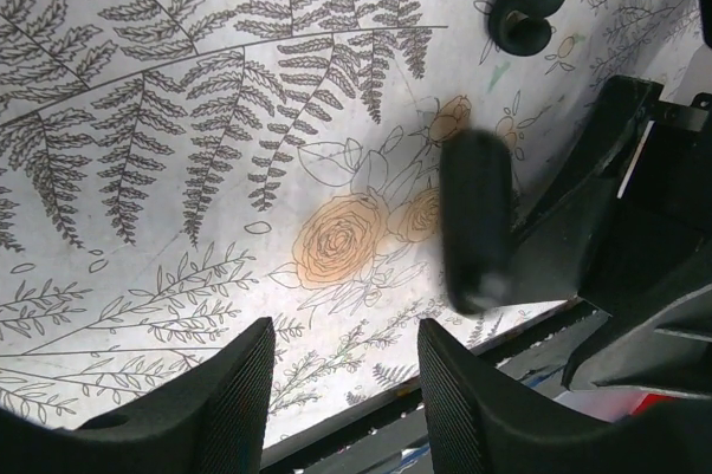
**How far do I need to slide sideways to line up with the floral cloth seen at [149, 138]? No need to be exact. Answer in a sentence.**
The sideways correction needed to align the end effector with the floral cloth is 47 mm to the left.

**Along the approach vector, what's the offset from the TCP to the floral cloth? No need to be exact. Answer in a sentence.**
Along the tool axis, the floral cloth sits beyond the tool tip by 19 mm.

